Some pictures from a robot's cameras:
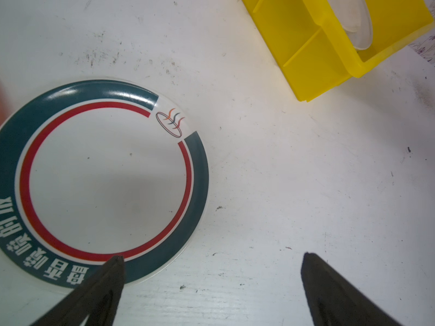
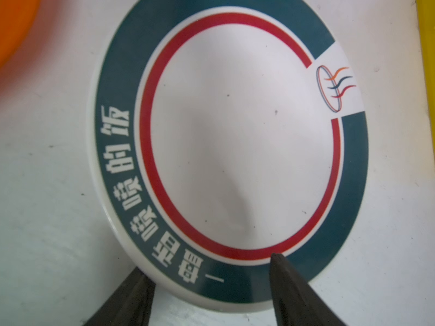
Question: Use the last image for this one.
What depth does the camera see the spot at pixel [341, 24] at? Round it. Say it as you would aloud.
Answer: six inches

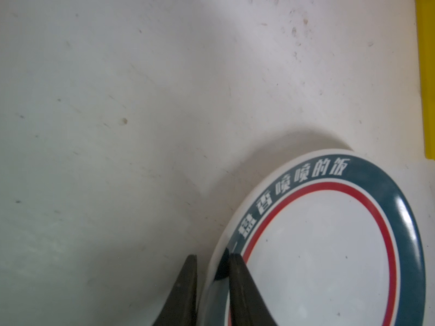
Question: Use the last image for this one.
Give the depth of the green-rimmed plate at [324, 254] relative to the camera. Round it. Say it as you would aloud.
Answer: five inches

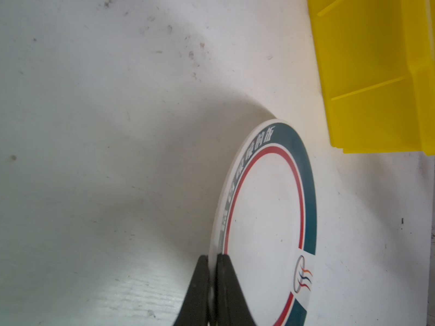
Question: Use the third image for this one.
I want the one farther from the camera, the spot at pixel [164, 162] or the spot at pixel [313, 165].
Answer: the spot at pixel [313, 165]

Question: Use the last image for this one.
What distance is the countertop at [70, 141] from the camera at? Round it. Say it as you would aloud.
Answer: four inches

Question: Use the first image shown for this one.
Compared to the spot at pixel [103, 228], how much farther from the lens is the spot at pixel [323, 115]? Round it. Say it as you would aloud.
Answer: six inches

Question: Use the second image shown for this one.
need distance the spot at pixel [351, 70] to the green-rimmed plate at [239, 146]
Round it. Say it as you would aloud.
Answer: five inches

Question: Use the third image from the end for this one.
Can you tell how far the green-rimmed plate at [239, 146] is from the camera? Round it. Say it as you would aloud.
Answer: four inches

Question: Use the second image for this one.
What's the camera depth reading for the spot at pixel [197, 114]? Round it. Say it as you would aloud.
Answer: four inches

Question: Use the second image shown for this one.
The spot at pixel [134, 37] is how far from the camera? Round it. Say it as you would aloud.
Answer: three inches

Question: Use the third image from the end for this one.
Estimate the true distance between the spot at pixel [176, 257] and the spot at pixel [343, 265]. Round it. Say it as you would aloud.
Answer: six inches

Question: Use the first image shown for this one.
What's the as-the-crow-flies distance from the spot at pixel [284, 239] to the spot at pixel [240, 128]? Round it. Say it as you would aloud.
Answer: six inches

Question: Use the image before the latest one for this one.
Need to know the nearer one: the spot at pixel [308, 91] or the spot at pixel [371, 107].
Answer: the spot at pixel [308, 91]

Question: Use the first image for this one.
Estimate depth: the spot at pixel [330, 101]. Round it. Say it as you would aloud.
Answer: fourteen inches

